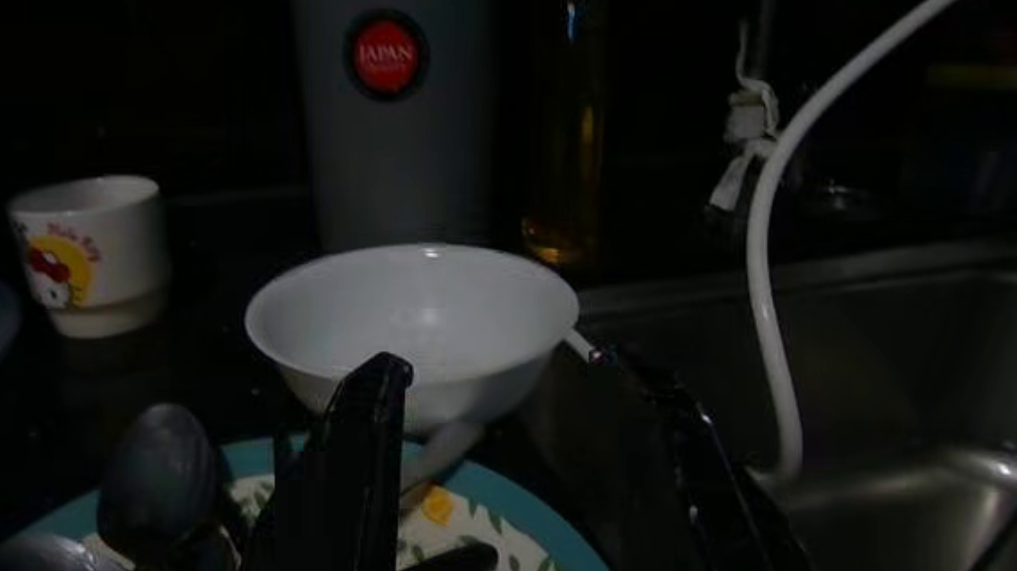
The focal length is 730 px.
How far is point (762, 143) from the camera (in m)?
0.533
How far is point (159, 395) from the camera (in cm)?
37.4
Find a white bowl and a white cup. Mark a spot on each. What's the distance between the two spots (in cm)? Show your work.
White bowl: pixel (479, 316), depth ~ 40.0 cm
White cup: pixel (91, 234), depth ~ 40.3 cm
Offset across the image ~ 22.1 cm
Depth offset = 40.3 - 40.0 = 0.3 cm
Straight-line distance = sqrt(offset across the image**2 + depth offset**2) = sqrt(22.1**2 + 0.3**2) = 22.1 cm
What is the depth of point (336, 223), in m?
0.444
